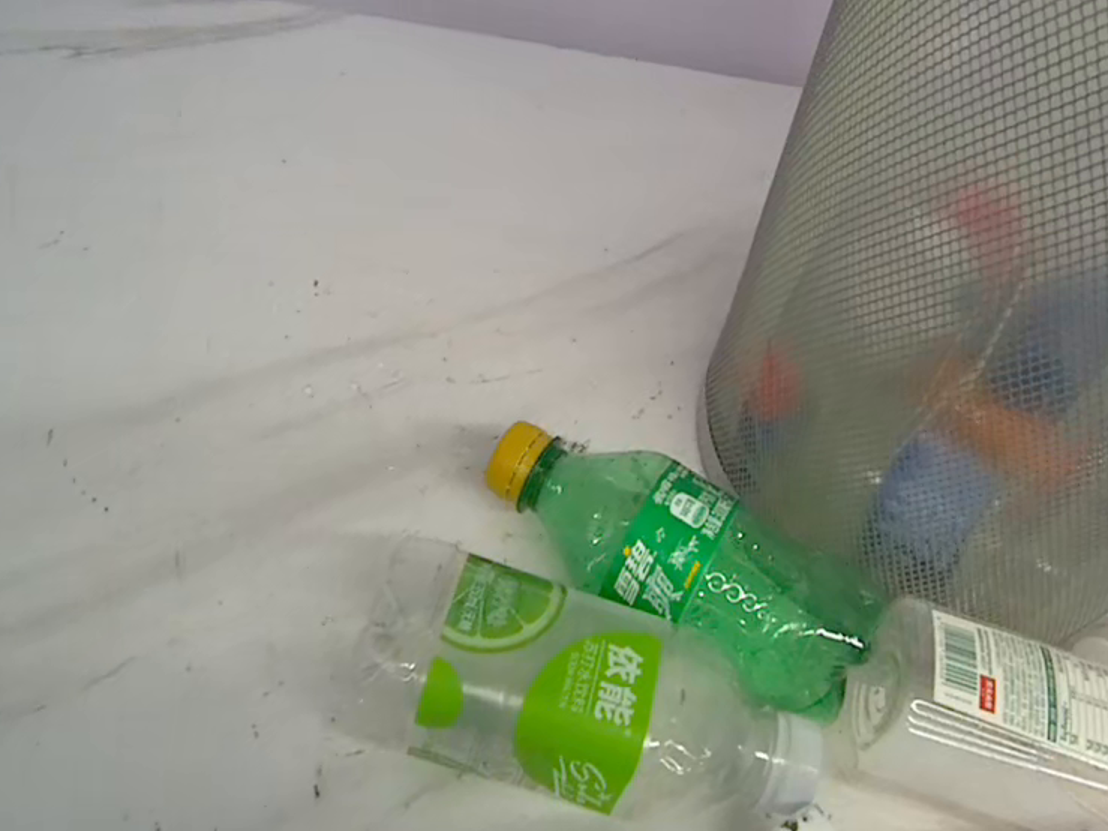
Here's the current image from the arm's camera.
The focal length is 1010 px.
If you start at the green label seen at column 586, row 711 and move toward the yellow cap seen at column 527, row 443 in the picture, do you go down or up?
Up.
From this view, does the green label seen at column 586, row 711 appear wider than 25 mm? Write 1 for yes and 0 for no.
1
